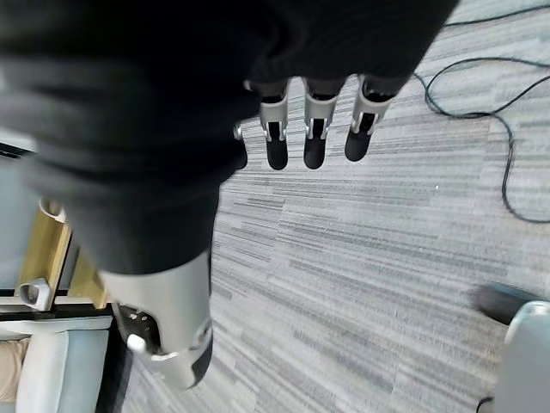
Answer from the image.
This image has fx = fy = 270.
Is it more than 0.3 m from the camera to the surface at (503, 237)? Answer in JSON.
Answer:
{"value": true}
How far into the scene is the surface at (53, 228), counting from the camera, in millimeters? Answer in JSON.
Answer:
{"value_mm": 1080}
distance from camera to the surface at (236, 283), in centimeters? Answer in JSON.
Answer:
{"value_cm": 97.3}
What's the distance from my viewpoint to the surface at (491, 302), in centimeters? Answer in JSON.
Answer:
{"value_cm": 48.7}
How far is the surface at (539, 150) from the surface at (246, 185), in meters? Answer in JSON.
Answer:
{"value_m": 0.802}
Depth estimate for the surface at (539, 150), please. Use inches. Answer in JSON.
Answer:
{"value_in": 19.2}
